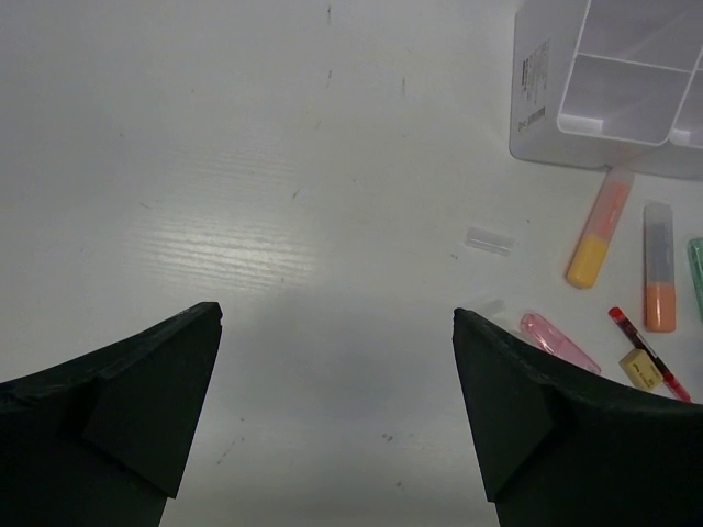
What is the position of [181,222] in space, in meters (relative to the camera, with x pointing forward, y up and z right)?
(0.335, 0.035, -0.132)

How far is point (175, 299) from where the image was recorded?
33.1cm

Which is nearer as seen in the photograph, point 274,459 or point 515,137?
point 274,459

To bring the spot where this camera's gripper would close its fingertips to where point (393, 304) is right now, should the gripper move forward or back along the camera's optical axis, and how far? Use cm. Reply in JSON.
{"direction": "forward", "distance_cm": 20.9}

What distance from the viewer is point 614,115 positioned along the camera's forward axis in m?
0.376

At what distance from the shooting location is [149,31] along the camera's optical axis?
339 mm

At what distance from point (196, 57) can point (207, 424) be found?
0.951 ft

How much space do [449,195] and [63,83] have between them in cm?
31.8

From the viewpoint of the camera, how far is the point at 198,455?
1.076ft

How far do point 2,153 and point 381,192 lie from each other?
28.9 cm

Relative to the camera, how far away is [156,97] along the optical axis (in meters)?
0.337

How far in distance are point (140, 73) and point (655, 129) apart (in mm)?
406

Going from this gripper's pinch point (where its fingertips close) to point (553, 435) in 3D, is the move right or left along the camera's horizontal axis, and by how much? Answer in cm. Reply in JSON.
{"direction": "right", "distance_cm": 4.2}

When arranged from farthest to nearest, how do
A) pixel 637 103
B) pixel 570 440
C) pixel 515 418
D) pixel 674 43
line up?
pixel 637 103 > pixel 674 43 > pixel 515 418 > pixel 570 440

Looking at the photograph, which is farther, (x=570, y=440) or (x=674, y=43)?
(x=674, y=43)

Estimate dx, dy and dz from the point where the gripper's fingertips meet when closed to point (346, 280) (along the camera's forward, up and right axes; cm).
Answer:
(20.4, 0.6, 0.2)

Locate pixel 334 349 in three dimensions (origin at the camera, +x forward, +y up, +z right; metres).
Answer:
(0.349, -0.066, -0.014)

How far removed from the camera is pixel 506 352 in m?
0.100

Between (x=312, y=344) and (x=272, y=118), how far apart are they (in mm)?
186

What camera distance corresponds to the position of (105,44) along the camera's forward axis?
13.10 inches

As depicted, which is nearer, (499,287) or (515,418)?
(515,418)

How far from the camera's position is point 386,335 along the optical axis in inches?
14.01

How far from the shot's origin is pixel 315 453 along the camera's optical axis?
342mm

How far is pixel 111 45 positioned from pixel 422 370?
35.9 cm

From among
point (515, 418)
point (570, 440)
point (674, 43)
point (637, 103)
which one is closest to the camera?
point (570, 440)

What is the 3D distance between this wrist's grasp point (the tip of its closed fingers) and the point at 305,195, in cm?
21.8

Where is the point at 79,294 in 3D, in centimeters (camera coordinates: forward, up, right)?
(32.1, -2.0, -20.4)
